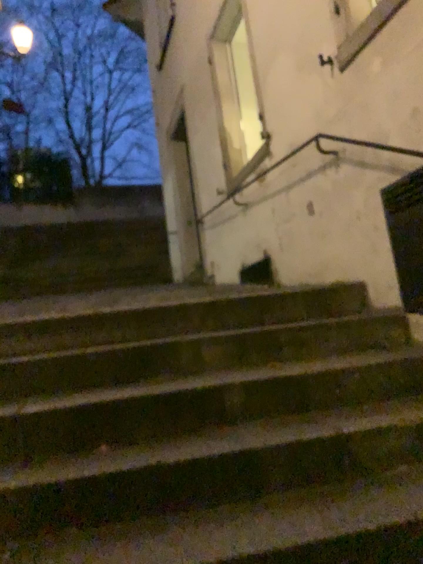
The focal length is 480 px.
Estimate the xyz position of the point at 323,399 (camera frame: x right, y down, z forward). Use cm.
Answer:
(43, 47, 180)

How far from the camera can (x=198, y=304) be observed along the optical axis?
250 cm

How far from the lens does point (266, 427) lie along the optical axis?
5.50 feet

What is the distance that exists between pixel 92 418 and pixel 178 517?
19.5 inches

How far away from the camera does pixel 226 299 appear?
2.51 meters

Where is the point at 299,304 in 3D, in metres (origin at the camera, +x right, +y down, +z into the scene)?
(0.46, 0.15, 2.48)

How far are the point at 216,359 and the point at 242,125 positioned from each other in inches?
133

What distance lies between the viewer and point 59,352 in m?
2.12

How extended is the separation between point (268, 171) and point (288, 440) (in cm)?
251

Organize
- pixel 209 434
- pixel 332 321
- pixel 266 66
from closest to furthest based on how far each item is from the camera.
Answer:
pixel 209 434 → pixel 332 321 → pixel 266 66

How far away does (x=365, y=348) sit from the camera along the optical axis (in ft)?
7.06

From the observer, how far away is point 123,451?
5.32 feet

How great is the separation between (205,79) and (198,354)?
12.4 ft

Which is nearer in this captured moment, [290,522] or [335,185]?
[290,522]

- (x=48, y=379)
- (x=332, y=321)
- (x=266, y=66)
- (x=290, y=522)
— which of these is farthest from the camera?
(x=266, y=66)

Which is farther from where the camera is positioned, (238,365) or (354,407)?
(238,365)

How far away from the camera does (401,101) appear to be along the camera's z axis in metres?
2.09

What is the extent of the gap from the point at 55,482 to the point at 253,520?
571mm

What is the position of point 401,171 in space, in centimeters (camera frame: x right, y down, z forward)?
(86, -47, 215)

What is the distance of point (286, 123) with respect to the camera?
3.27m

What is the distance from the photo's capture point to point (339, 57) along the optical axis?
258 centimetres

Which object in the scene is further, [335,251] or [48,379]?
[335,251]

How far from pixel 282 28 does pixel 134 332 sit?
2307 mm
